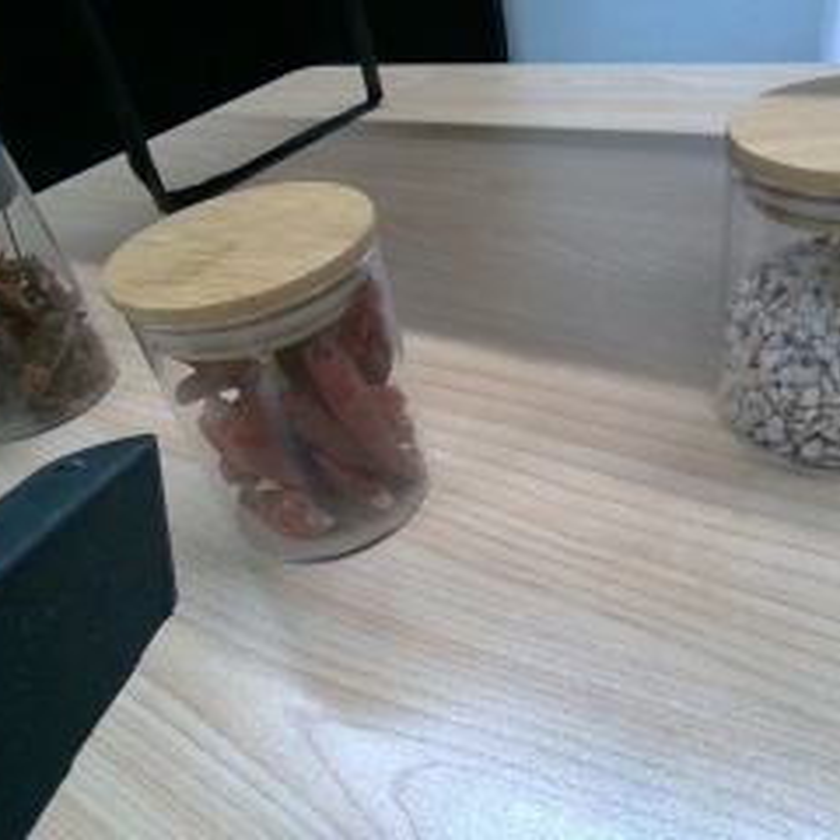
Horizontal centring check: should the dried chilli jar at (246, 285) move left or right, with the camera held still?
right
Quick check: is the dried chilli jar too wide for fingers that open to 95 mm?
No
